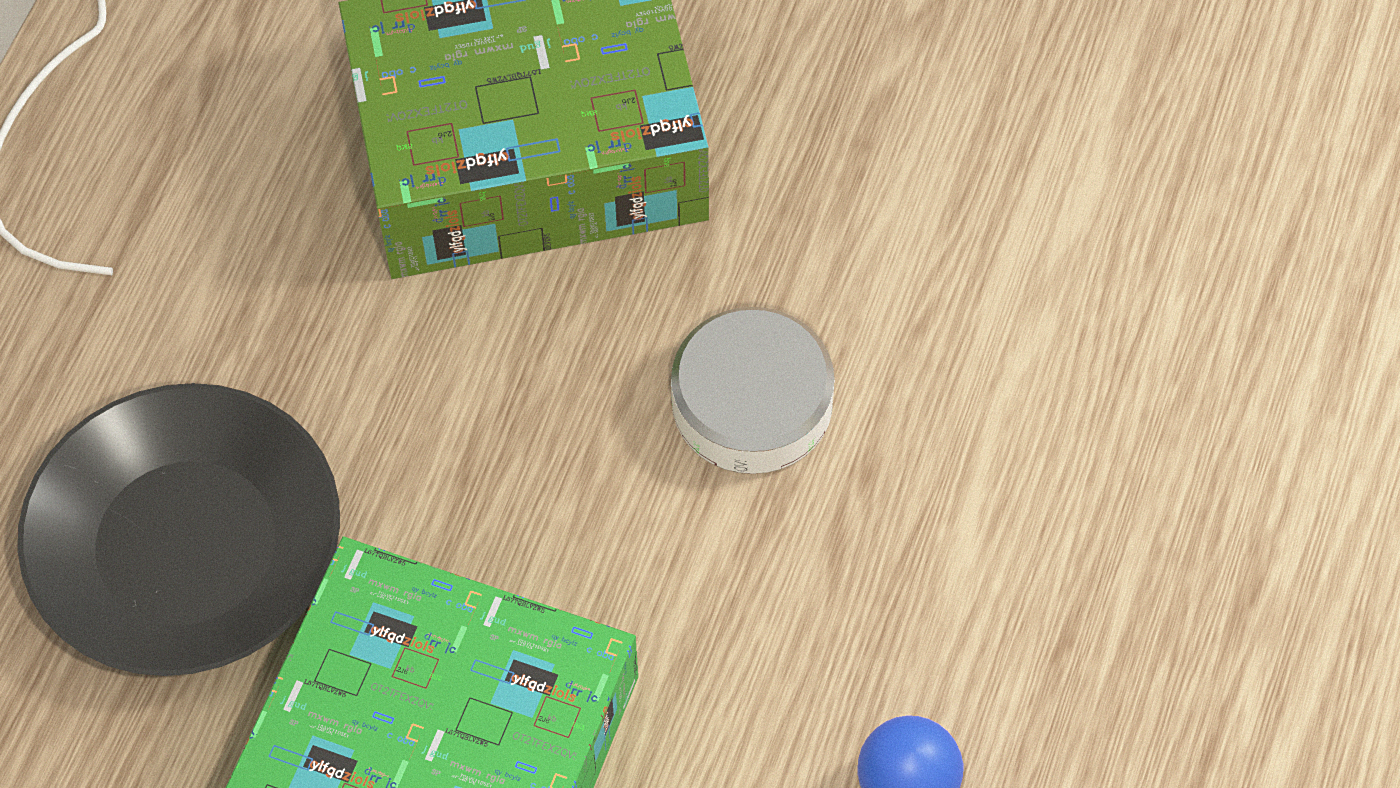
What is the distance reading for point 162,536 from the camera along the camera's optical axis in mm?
1510

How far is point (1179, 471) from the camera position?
60.16 inches

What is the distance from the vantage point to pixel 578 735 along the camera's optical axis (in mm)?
1403

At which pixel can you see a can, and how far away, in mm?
(752, 390), 1512 mm

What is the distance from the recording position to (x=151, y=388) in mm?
1528

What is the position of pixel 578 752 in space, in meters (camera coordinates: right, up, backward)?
(-0.058, -0.172, -1.399)

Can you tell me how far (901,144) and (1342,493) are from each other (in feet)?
1.02

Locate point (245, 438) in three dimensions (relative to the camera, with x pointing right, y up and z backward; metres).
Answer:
(-0.238, -0.023, -1.527)

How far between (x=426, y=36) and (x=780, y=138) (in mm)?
206

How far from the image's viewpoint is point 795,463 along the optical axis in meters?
1.53

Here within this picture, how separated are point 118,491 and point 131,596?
61 mm

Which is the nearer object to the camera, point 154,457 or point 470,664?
point 470,664

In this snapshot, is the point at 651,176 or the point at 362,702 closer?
the point at 362,702

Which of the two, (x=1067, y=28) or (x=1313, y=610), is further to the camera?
(x=1067, y=28)

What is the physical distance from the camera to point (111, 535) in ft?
4.96

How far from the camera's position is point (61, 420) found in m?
1.55

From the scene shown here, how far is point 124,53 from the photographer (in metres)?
1.65

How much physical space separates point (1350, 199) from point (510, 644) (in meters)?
0.54
